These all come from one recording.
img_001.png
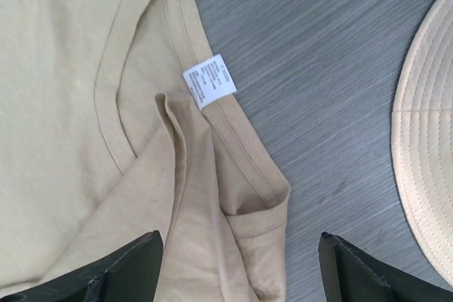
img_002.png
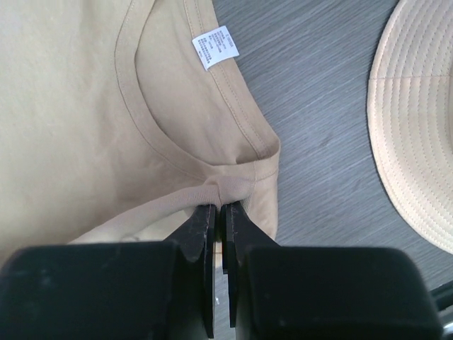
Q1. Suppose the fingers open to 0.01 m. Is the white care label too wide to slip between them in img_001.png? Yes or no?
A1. yes

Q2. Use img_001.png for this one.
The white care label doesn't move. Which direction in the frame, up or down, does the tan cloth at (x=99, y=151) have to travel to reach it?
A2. up

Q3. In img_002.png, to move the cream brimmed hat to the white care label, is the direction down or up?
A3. up

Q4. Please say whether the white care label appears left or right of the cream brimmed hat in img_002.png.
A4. left

